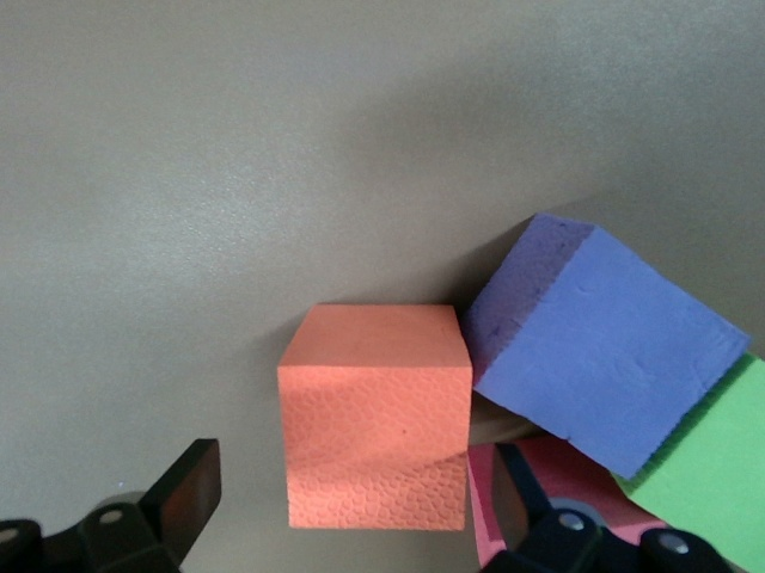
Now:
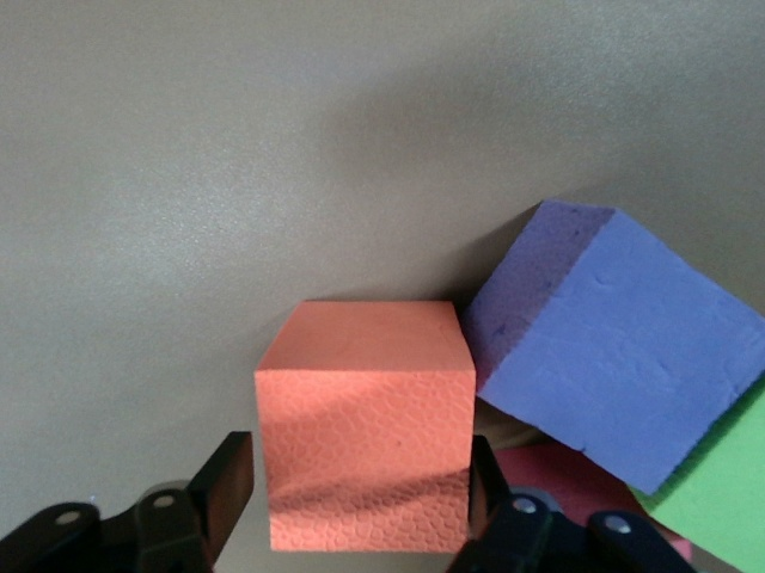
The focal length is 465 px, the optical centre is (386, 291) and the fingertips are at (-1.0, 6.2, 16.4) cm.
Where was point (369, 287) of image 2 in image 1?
[378, 292]
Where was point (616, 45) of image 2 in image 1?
[601, 75]
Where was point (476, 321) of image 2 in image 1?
[474, 324]
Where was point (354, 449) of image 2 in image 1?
[364, 437]
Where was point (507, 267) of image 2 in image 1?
[503, 275]
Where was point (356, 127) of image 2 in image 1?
[366, 146]
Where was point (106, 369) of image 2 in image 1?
[136, 366]
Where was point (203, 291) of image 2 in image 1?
[225, 295]
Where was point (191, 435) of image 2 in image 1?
[212, 426]
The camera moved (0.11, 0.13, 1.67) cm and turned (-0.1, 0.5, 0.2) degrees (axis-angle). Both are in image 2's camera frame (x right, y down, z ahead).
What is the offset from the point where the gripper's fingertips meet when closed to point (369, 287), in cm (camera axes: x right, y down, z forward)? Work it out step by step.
Same point in image 1: (378, 292)
Lens distortion: small
With the camera's turn undone = (378, 292) rotated by (0.1, -0.5, -0.2) degrees = (374, 291)
Shift in x = 374 - 369 = 5 px, too small to triangulate
Depth by eye ≈ 18.0 cm
Right of the camera = (x - centre x) · depth / focal length = (369 - 386) · 18.0 / 465 = -0.7 cm
Down from the camera = (y - centre y) · depth / focal length = (287 - 291) · 18.0 / 465 = -0.2 cm
From the fingertips = (right, down, depth) - fingertips = (-0.7, -0.2, 18.0) - (-1.0, 6.2, 16.4) = (0.3, -6.4, 1.6) cm
Is that point where the fingertips would close? no
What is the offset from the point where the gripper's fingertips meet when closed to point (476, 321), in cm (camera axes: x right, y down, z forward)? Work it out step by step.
Same point in image 1: (474, 324)
Lens distortion: small
With the camera's turn undone = (474, 324) rotated by (0.1, -0.5, -0.2) degrees = (470, 323)
Shift in x = 470 - 476 = -6 px, too small to triangulate
Depth by eye ≈ 16.3 cm
Right of the camera = (x - centre x) · depth / focal length = (476 - 386) · 16.3 / 465 = 3.2 cm
Down from the camera = (y - centre y) · depth / focal length = (321 - 291) · 16.3 / 465 = 1.1 cm
From the fingertips = (right, down, depth) - fingertips = (3.2, 1.1, 16.3) - (-1.0, 6.2, 16.4) = (4.2, -5.1, -0.1) cm
Is that point where the fingertips would close? no
